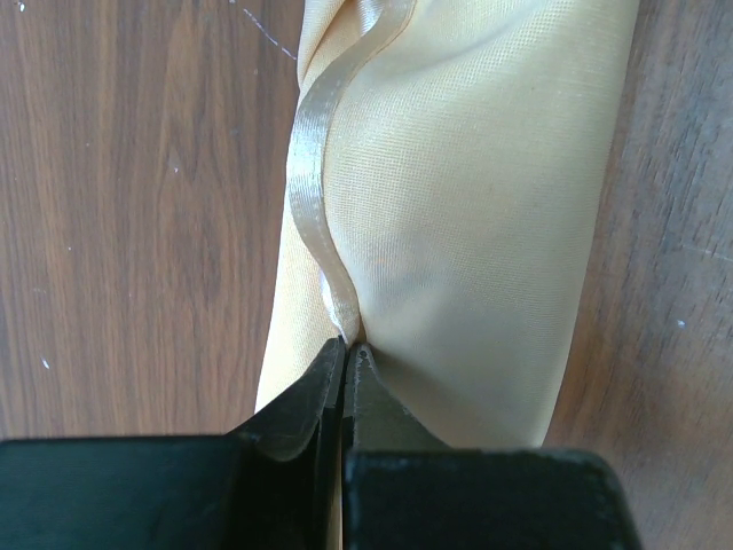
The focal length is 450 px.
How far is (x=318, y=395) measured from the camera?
0.316ft

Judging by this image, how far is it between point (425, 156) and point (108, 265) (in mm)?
173

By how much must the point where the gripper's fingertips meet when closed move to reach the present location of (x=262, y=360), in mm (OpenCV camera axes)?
(-37, 9, 33)

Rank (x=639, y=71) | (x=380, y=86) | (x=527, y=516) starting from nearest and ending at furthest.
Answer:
(x=527, y=516)
(x=639, y=71)
(x=380, y=86)

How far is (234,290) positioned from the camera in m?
0.179

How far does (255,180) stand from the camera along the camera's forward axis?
162 millimetres

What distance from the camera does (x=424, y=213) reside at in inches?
4.89

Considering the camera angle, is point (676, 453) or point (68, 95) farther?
point (68, 95)

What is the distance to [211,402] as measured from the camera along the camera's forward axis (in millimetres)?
202

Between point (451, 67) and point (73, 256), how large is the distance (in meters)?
0.213

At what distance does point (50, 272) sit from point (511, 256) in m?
0.246

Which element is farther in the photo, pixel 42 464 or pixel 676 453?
pixel 676 453

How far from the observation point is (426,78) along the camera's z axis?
11.6cm

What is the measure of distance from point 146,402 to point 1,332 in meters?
0.139

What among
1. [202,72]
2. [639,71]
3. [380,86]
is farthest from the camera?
[202,72]

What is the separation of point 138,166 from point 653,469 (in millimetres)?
215

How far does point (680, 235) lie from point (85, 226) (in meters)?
0.243

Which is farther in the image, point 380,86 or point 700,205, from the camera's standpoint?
point 380,86

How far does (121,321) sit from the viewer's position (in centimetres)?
22.0

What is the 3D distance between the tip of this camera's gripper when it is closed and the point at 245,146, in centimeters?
8.3

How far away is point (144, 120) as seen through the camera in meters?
0.182

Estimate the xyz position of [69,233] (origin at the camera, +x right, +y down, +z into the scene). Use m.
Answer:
(-0.155, -0.023, 0.225)

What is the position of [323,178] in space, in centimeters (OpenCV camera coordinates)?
(-1.5, -3.1, 13.6)

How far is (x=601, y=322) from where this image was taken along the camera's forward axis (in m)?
0.119

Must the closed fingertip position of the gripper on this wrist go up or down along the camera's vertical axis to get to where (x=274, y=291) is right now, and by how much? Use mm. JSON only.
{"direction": "up", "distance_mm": 20}

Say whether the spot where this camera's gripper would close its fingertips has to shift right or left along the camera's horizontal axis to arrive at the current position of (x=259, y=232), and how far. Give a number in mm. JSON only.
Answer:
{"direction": "left", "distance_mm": 35}

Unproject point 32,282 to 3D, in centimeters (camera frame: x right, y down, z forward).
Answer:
(-19.5, 0.2, 25.2)
